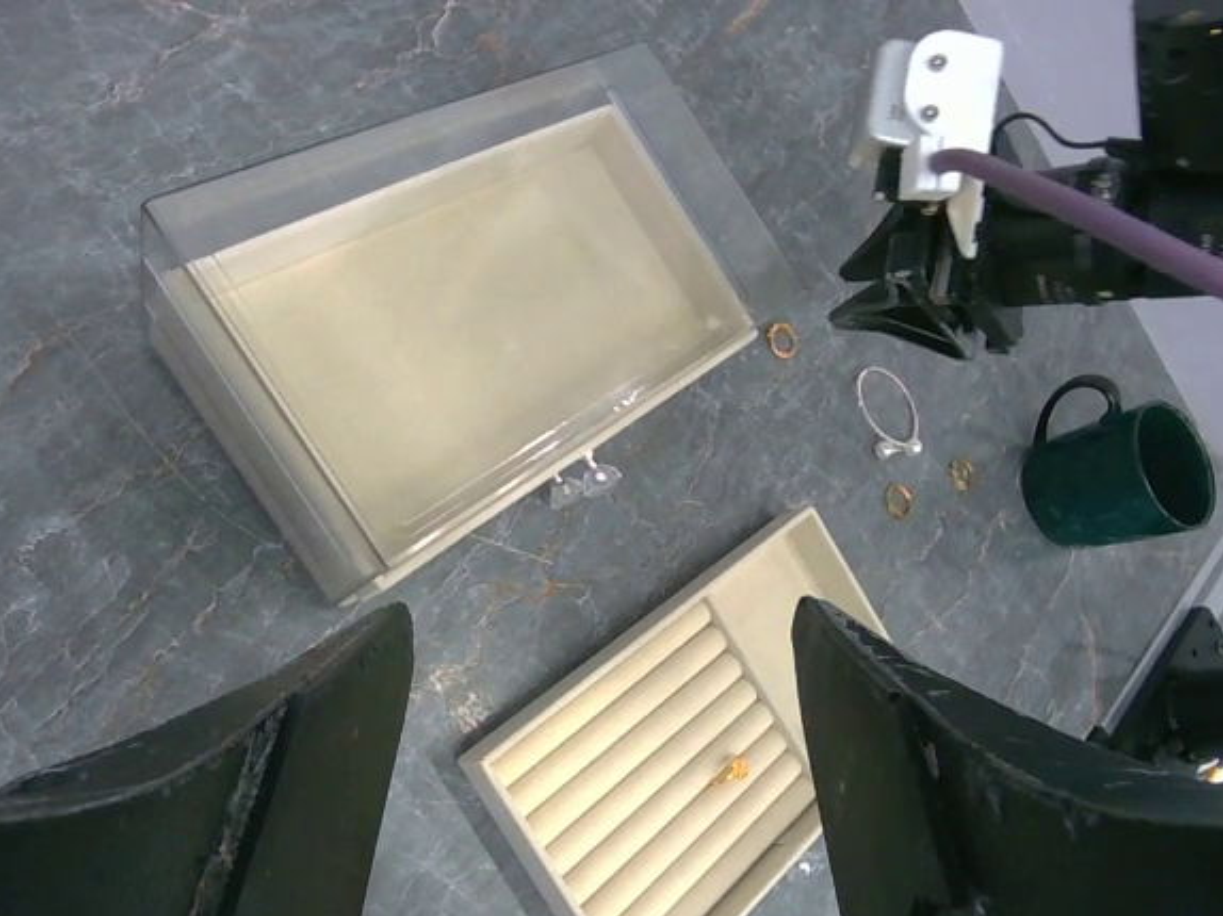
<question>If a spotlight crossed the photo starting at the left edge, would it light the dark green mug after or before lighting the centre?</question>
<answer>After.</answer>
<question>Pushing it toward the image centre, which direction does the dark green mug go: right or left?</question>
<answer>Left.</answer>
